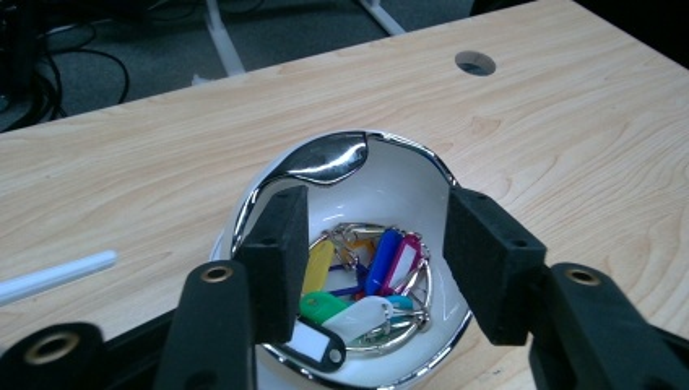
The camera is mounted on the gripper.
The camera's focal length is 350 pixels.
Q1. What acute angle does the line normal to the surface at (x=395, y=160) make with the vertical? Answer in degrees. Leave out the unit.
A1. 90

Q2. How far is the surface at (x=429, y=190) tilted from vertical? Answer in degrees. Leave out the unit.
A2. 4

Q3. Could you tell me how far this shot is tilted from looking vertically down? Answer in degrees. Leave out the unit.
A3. 35

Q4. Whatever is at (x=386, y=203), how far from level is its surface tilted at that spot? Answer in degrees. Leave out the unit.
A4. 67

